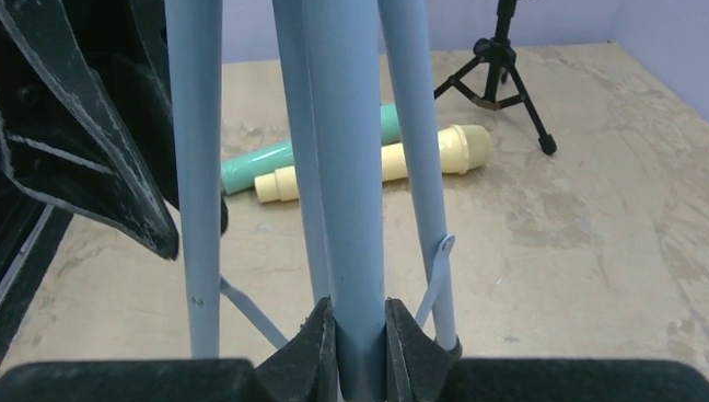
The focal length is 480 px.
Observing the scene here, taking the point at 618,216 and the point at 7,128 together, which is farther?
the point at 618,216

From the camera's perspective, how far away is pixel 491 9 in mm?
682

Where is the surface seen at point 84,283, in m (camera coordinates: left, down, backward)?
(0.224, 0.068, -0.400)

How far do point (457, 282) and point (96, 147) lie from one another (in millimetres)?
294

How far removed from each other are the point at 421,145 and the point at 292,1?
0.184 ft

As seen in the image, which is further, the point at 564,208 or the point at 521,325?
the point at 564,208

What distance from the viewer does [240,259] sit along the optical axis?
16.30 inches

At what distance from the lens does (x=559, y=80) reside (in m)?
0.629

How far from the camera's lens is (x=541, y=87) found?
2.024ft

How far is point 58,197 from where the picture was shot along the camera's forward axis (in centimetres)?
18.7

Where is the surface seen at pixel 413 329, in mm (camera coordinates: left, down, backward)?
(-13, 29, -109)

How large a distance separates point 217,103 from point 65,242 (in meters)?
0.392

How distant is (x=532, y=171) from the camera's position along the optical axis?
0.488 m

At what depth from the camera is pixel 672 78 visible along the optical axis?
0.607 metres

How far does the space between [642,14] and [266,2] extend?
53.1cm

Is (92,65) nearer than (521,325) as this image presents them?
Yes

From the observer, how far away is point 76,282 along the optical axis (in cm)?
40.2
